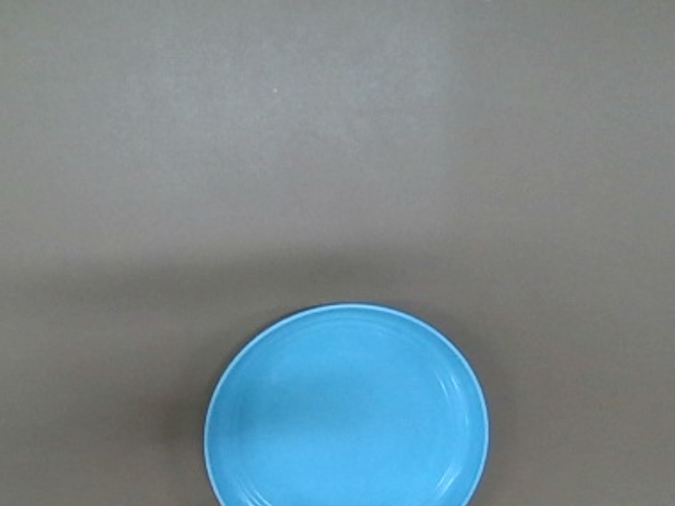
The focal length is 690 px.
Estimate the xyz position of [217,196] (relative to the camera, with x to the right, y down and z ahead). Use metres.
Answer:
(-0.080, -0.037, 0.460)

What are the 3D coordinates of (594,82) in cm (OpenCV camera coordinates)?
(16.7, -11.0, 48.4)

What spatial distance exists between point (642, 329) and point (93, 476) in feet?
1.34

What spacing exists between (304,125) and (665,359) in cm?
31.0

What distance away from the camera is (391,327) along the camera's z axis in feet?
1.56

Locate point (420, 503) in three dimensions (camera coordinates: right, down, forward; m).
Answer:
(0.060, 0.184, 0.496)

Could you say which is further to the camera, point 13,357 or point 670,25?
point 670,25

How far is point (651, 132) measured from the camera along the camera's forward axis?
49.3cm

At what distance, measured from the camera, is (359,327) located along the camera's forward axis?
0.48 meters

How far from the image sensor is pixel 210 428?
456 mm

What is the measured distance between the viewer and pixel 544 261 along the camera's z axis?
49.6 cm

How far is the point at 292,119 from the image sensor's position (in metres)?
0.46

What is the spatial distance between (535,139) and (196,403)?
0.29 m

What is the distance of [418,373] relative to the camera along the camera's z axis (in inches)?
19.15

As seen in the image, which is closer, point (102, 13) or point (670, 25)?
point (102, 13)

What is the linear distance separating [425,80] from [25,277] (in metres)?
0.30

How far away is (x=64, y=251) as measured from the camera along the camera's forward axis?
1.477 feet

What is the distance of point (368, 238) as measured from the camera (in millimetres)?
477

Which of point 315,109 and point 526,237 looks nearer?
point 315,109

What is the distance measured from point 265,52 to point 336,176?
0.299ft

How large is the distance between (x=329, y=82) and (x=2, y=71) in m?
0.21
